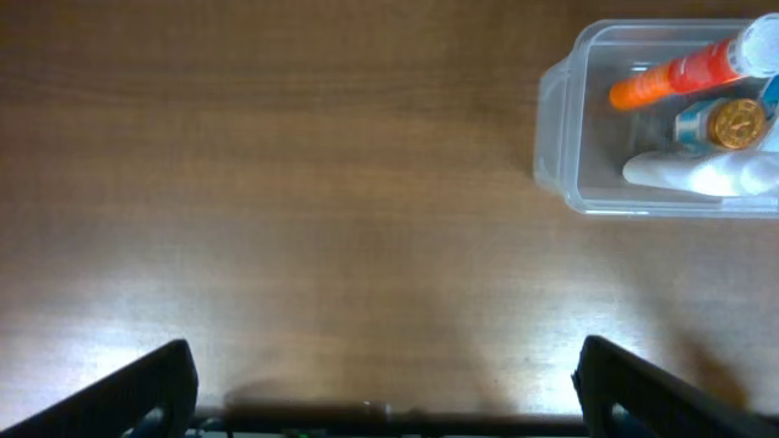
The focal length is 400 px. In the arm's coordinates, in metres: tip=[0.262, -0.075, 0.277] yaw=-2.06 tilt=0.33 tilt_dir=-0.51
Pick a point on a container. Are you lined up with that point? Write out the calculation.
Container: pixel (590, 135)
Going straight down, the gripper lands at: (388, 217)
Gap right in the image ≈ 0.192 m
Gap up in the image ≈ 0.080 m
Image right, in the arm's axes = (cos(yaw), sin(yaw)) = (cos(-2.06), sin(-2.06)) = (-0.470, -0.883)
Image up, in the arm's axes = (-sin(yaw), cos(yaw)) = (0.883, -0.470)
Move = gap right · image right + gap up · image up = 0.192 · (-0.470, -0.883) + 0.080 · (0.883, -0.470) = (-0.020, -0.207) m
New position = tip + move = (0.262, -0.075) + (-0.020, -0.207) = (0.242, -0.282) m
Distance to move = √((-0.020)² + (-0.207)²) = 0.208 m
Lined up (within 0.02 m)? 0.208 ≥ 0.02, so no
